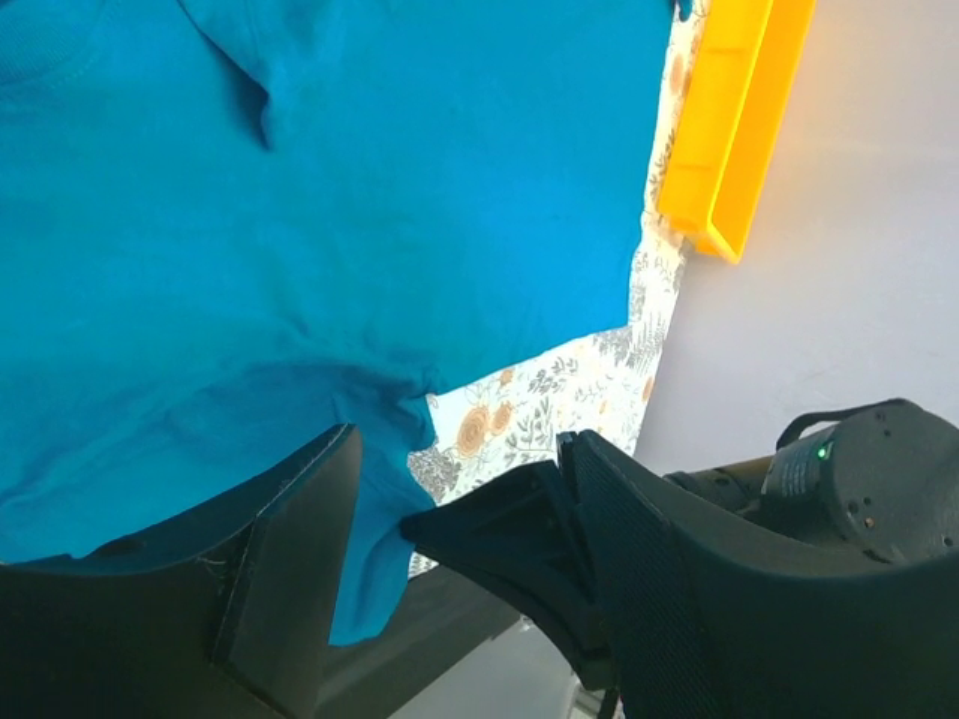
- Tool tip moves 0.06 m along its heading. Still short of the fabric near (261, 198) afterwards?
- Yes.
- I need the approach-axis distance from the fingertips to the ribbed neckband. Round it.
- 0.09 m more.
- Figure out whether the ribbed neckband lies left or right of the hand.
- Easy: left.
